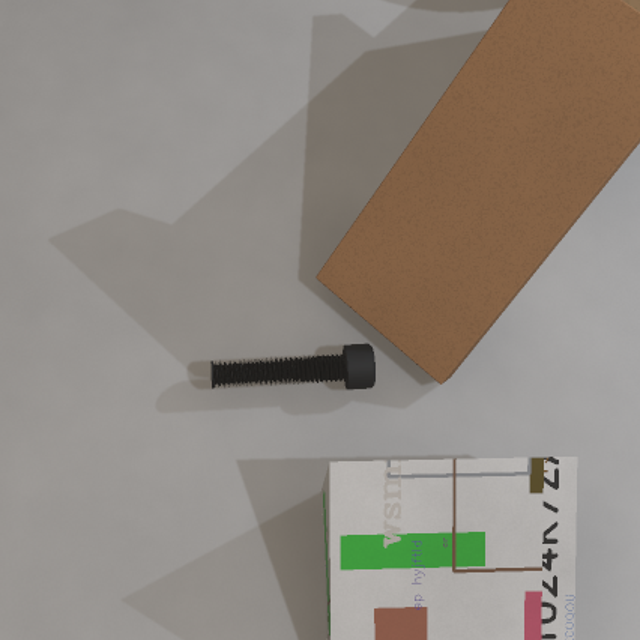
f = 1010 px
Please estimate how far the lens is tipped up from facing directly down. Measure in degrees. 22
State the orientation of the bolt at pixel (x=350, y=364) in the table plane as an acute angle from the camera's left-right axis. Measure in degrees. 5
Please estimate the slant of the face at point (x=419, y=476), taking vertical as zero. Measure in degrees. 61
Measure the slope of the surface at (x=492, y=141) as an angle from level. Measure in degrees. 43
